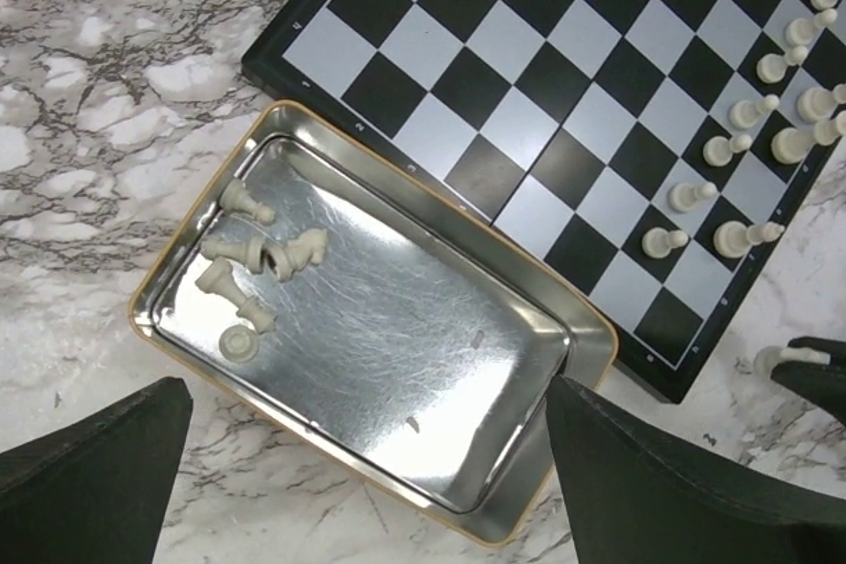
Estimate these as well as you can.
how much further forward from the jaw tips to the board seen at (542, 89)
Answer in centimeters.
20.4 cm
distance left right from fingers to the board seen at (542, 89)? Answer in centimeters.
Right: 8.5 cm
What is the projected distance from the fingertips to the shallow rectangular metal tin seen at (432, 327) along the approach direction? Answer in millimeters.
110 mm
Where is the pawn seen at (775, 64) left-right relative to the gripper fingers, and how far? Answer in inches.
Right: 8.7 in
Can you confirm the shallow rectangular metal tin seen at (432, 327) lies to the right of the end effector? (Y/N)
Y
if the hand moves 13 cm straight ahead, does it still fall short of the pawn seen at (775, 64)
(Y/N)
Y
